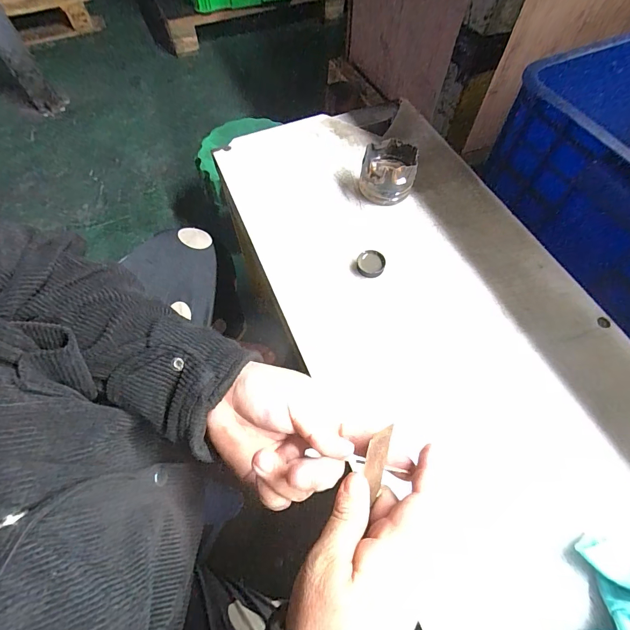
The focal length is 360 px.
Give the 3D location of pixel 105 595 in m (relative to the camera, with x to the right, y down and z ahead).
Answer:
(-0.114, 0.153, 0.195)

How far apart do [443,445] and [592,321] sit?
0.20 metres

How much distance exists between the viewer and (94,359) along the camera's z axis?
25.4 cm

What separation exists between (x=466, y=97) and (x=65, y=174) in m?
1.34

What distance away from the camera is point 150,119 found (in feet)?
4.86

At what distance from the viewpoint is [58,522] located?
193 millimetres

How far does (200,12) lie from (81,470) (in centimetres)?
196.5

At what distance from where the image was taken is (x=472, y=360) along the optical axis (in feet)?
1.19

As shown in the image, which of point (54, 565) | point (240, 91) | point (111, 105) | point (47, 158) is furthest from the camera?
point (240, 91)

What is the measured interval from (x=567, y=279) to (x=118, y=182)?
136.0cm

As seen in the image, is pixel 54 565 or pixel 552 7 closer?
pixel 54 565

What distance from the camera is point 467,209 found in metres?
0.43

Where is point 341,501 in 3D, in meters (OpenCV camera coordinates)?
(0.016, 0.113, 0.217)

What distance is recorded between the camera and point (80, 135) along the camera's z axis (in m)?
1.36

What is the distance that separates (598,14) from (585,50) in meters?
0.35

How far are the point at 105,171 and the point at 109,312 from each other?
4.111ft

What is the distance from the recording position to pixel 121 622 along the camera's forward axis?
7.74 inches

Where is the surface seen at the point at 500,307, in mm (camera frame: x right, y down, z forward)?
(192, -8, 369)

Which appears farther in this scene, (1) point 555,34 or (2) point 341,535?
(1) point 555,34

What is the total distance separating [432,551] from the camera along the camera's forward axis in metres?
0.30

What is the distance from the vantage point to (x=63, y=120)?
1.40 m

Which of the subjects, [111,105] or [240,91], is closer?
[111,105]

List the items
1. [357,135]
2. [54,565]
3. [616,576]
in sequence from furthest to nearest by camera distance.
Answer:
[357,135] > [616,576] > [54,565]
